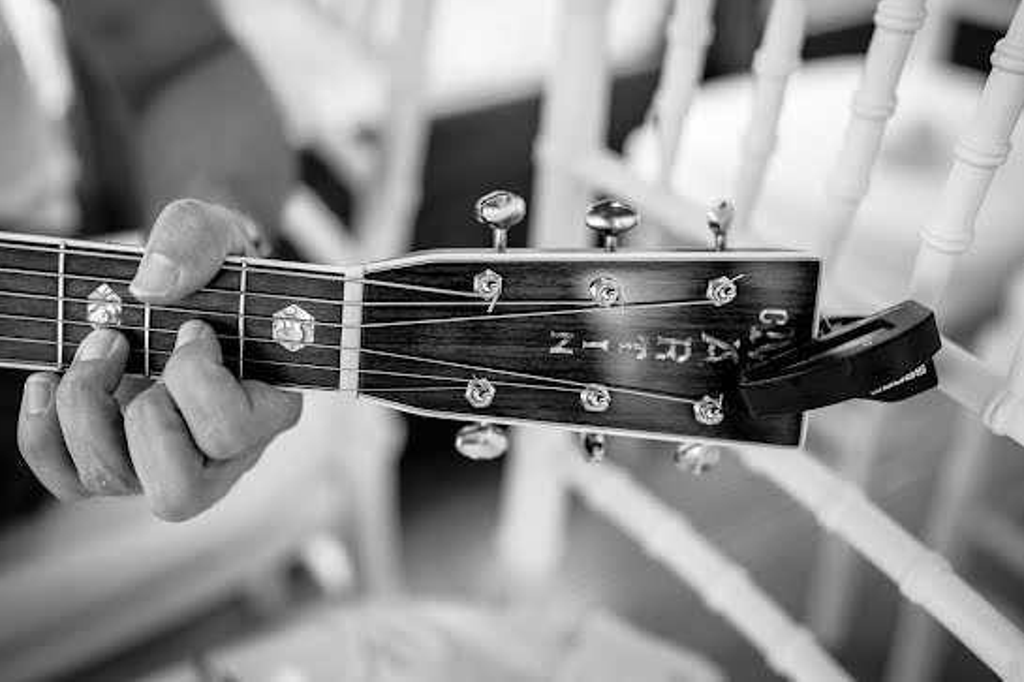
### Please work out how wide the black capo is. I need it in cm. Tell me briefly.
2.5 centimeters wide.

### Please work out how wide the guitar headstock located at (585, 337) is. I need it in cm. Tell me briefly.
7.9 centimeters wide.

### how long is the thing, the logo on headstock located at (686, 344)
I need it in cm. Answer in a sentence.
It's 8.4 centimeters long.

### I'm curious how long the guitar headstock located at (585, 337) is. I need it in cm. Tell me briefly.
Looks like 15.6 centimeters.

